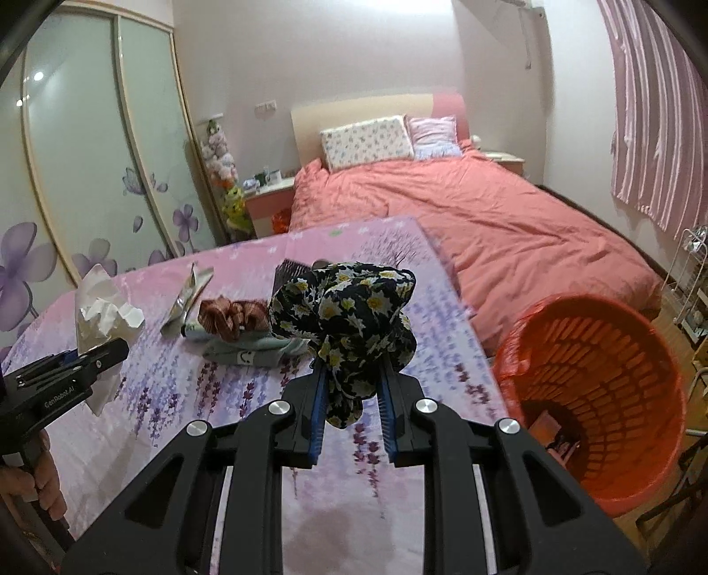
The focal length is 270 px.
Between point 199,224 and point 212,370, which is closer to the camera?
point 212,370

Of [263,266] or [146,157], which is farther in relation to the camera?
[146,157]

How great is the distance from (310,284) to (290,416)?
0.060m

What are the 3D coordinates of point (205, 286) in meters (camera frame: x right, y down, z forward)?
(-0.239, -0.002, 0.396)

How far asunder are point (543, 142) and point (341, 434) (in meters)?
3.300

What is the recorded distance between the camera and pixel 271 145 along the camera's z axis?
2.001 meters

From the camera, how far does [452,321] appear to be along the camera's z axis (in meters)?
0.264

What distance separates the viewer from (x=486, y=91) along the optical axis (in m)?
1.828

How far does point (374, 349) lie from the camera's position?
0.096 m

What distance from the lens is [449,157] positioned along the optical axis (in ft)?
6.010

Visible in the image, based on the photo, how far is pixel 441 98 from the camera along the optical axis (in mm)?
1830

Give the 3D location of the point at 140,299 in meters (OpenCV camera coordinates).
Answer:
(-0.409, 0.021, 0.407)

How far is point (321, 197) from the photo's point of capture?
1415mm

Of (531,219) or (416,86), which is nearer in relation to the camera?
(531,219)

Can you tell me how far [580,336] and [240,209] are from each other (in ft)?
7.687

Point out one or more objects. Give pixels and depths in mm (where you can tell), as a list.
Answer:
- floral scrunchie (350, 314): 94 mm
- counter (133, 425)
- orange basket (620, 460)

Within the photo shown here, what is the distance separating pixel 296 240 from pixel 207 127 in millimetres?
2061

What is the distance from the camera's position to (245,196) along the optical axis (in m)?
1.943
